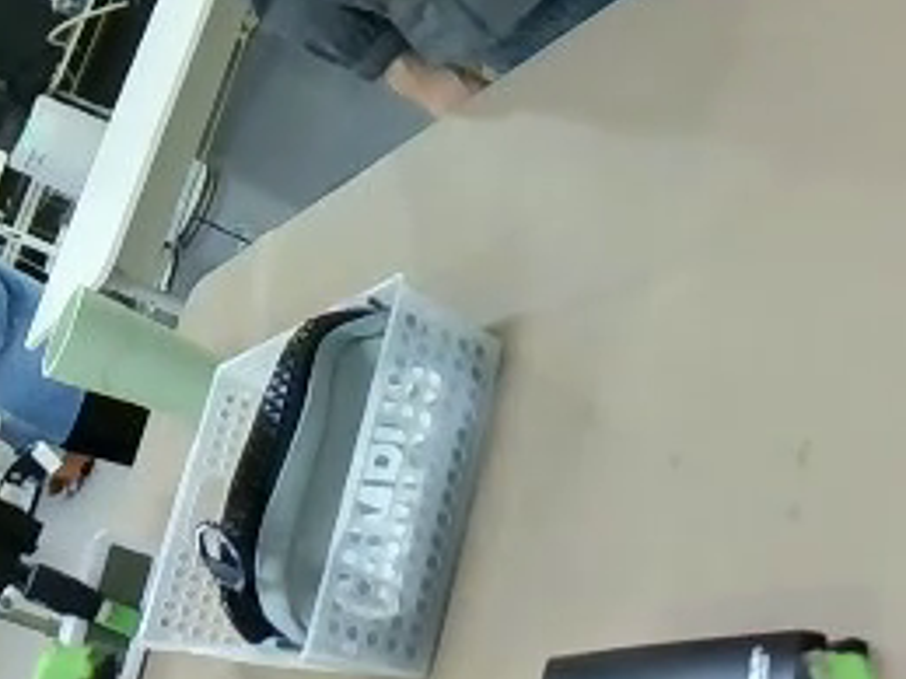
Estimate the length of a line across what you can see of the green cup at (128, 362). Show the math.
True span ≈ 7.4 cm
Opposite edges: (117, 397), (143, 317)
Apparent span = sqrt((143 - 117)^2 + (397 - 317)^2) = 84 px
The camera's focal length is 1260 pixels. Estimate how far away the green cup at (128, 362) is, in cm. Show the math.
Distance from the camera = focal length * true span / apparent span = 1260 * 7.4 / 84 = 111.0 cm
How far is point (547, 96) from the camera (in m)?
0.774
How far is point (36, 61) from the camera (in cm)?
577.9
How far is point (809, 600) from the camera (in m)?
0.422
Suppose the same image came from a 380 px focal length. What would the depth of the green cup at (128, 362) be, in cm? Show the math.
Distance from the camera = focal length * true span / apparent span = 380 * 7.4 / 84 = 33.5 cm
